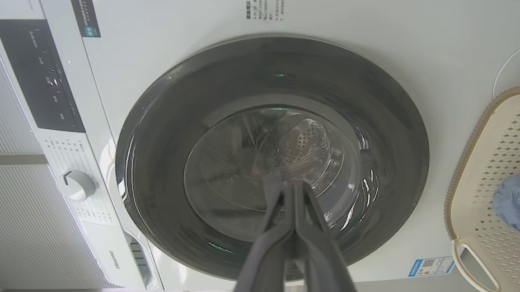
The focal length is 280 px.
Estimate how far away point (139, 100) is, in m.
0.33
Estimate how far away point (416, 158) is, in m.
0.40
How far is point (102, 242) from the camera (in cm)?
50.2
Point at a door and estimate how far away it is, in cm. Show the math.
Location: (388, 128)
Edge pixels: (119, 174), (426, 134)
Size in pixels = sqrt((426 - 119)^2 + (174 - 134)^2) = 310 px
Actual size: about 42.3 cm
Depth = focal length * actual size / size in pixels = 280 * 42.3 / 310 = 38.2 cm
